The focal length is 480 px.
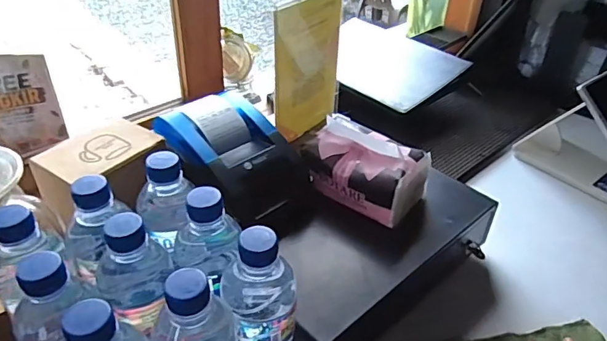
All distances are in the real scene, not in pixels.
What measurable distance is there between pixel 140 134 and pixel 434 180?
1.252 feet

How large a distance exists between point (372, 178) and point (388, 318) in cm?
16.5

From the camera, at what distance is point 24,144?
2.404 feet

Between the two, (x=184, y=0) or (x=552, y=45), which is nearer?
(x=184, y=0)

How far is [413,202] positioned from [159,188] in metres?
0.302

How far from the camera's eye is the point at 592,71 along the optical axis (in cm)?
97.7

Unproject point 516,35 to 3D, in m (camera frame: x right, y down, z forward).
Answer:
(0.454, -0.287, 1.025)

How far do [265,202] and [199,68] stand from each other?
1.078 feet

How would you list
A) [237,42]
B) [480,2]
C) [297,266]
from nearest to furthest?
[297,266] → [237,42] → [480,2]

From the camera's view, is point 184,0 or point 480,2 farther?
point 480,2

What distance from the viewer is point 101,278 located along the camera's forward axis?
1.304 ft

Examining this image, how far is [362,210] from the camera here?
1.926 feet

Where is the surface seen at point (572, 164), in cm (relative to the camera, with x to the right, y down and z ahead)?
(47.3, -1.0, 84.7)

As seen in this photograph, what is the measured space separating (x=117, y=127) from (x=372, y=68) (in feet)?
1.969

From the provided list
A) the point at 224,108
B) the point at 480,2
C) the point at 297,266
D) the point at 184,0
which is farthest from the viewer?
the point at 480,2

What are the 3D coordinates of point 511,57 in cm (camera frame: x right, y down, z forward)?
(45.0, -24.4, 104.1)

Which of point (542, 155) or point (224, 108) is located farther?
point (542, 155)

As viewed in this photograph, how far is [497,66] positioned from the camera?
104.4 centimetres

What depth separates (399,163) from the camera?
565mm

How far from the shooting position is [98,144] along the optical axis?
20.91 inches

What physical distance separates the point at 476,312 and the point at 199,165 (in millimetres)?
388

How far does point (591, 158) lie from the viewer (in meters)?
0.857

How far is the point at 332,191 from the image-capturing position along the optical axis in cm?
60.7
